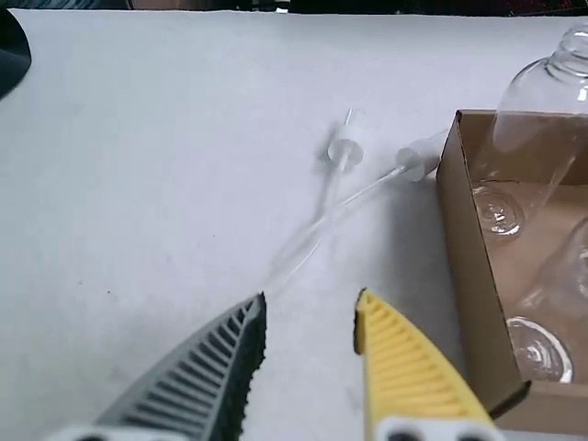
### Say the depth of the bottles seen at <542, 101>. Reply in plain English.
That's 16.3 centimeters.

### How far away does the point at <529, 318> sit from the point where this was shot? Reply in plain English.
The point at <529, 318> sits about 19.0 centimeters away.

### Report the point-to-point distance between the box wall seen at <463, 265> and the bottles seen at <542, 101>. Reply in plain English.
roughly 7.4 centimeters

### I'd like the distance from the camera to the box wall seen at <463, 265>. Reply in plain English.
The box wall seen at <463, 265> sits about 18.7 centimeters away.

### Estimate depth: the point at <98, 299>. Reply in plain English.
Roughly 19.9 centimeters.

### What is the distance between the camera and the point at <417, 268>? Reply in plain English.
Roughly 20.9 centimeters from the viewpoint.

### How distant is the point at <491, 143> from the point at <529, 318>? Reply in plain English.
About 8.1 centimeters apart.

